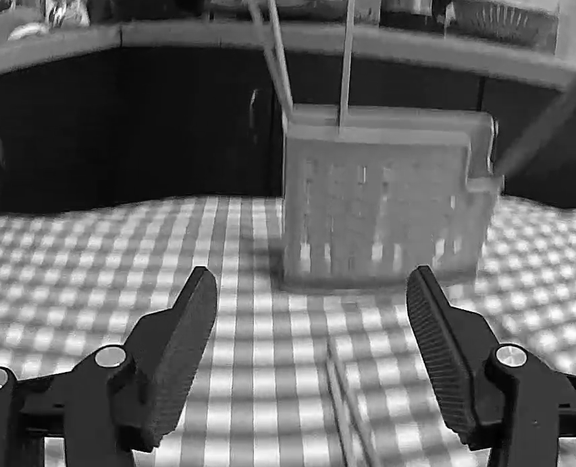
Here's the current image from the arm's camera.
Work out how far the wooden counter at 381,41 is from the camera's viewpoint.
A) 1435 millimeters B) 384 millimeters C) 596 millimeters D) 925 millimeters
C) 596 millimeters
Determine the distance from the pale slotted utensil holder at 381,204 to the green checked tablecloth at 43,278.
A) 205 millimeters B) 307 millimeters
B) 307 millimeters
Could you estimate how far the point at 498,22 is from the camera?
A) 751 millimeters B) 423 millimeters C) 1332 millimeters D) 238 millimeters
A) 751 millimeters
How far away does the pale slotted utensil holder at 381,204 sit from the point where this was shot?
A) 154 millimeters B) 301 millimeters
B) 301 millimeters
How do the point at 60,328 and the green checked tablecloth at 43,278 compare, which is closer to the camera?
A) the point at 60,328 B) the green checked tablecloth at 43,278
A) the point at 60,328
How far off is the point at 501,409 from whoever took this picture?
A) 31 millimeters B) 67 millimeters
B) 67 millimeters
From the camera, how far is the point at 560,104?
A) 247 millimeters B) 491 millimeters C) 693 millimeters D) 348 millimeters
A) 247 millimeters
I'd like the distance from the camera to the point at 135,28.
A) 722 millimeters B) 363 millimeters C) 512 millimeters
A) 722 millimeters
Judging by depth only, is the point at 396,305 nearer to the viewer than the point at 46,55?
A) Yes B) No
A) Yes
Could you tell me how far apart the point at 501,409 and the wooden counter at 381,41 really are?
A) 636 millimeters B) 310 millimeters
A) 636 millimeters
